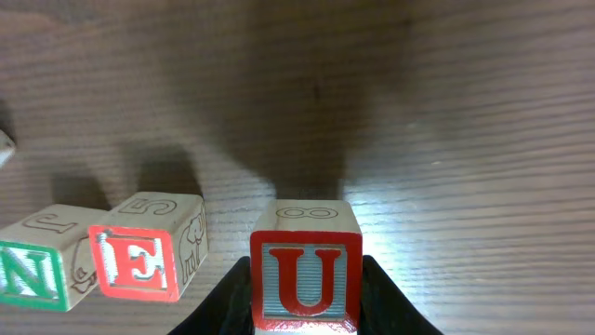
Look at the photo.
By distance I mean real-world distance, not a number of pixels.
Could you work out the distance between pixel (35, 80) and pixel (413, 285)?
approximately 17.8 centimeters
Are the camera and pixel (413, 285) more than 8 centimeters apart? Answer yes or no.
yes
What distance separates pixel (84, 61) from pixel (451, 127)?
approximately 14.1 centimeters
What is the distance between pixel (117, 145) and pixel (564, 172), measured point to point?
approximately 17.6 centimeters
Estimate the camera's range to pixel (117, 145).
approximately 12.4 centimeters
If I'm looking through this camera, how far away is pixel (564, 172)?
approximately 11.3 centimeters
How far is pixel (35, 80) from me, looking through this camera?
approximately 11.8 centimeters
Can you tell how far pixel (451, 127) is from the camera?
approximately 11.1 centimeters
